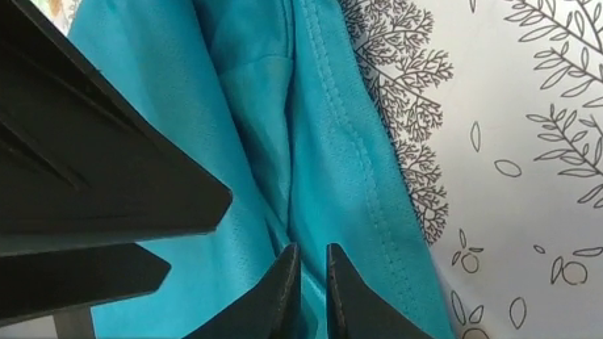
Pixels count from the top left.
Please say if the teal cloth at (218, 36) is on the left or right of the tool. left
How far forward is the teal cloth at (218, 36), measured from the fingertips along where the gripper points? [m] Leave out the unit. 0.097
